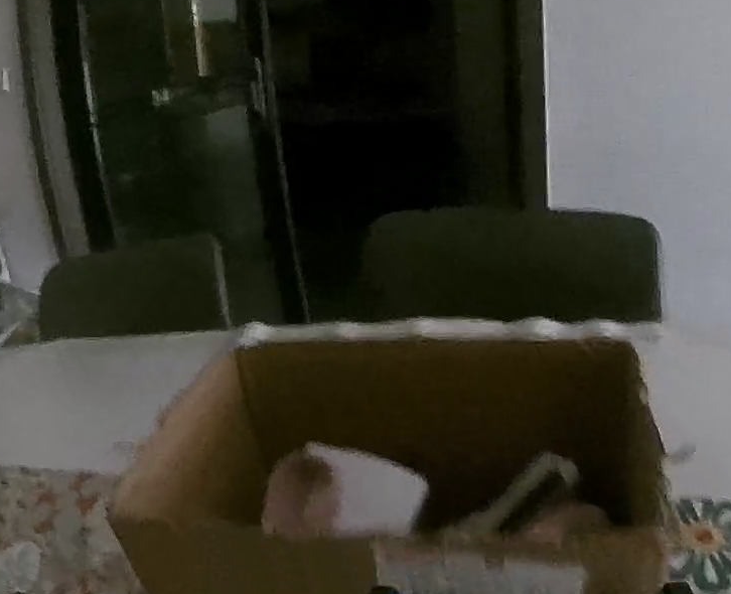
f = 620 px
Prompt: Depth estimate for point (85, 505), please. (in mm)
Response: 511 millimeters

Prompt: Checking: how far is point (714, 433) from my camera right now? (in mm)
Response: 441 millimeters

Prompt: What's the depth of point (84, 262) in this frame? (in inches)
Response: 36.5 inches

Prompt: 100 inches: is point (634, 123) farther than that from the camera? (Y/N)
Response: N

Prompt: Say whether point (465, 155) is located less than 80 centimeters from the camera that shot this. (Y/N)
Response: N

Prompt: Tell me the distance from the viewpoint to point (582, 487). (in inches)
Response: 13.1 inches

